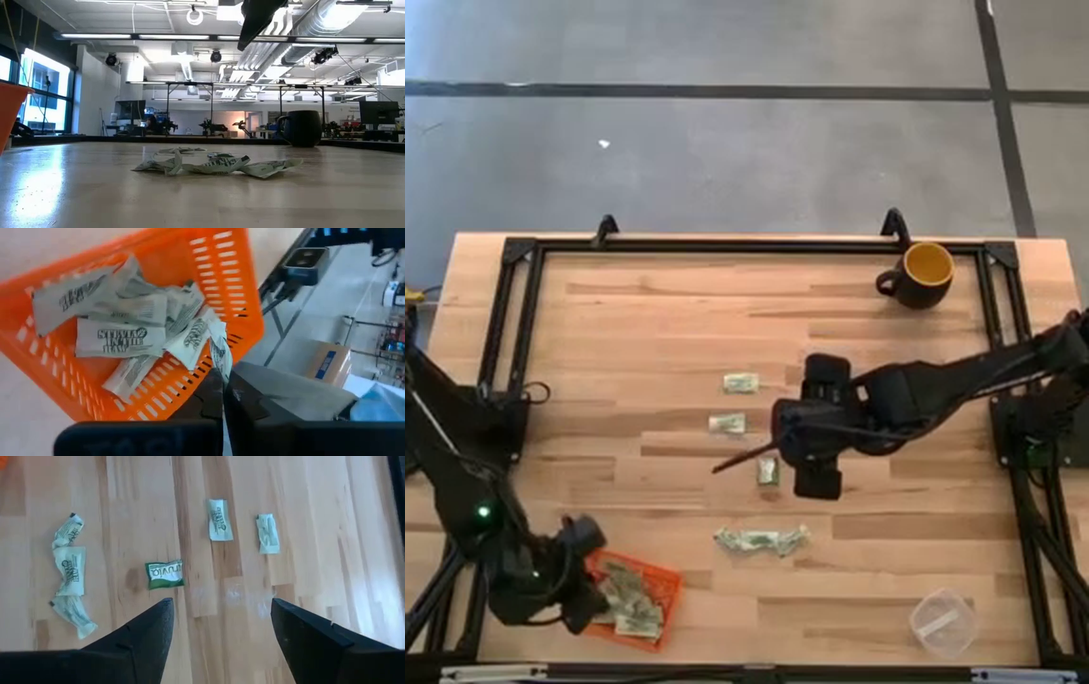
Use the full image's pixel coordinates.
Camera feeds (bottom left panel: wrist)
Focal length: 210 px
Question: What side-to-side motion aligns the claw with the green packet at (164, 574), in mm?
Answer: 64 to the left

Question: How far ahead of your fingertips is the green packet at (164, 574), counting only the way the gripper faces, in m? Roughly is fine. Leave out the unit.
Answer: 0.15

